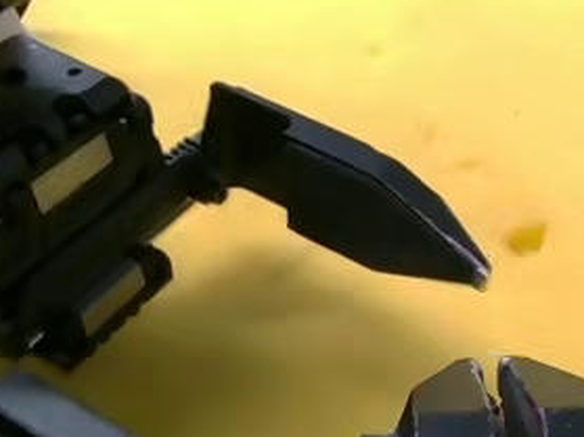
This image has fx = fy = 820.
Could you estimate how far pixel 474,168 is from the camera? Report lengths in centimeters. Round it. ~24 cm.
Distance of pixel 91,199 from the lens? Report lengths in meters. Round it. ~0.18 m.
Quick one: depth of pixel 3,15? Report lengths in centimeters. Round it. ~17 cm.
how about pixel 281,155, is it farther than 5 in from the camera Yep.
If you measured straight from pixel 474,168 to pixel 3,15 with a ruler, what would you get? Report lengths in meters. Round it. ~0.13 m.
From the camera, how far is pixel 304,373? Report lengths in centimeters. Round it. ~19 cm.
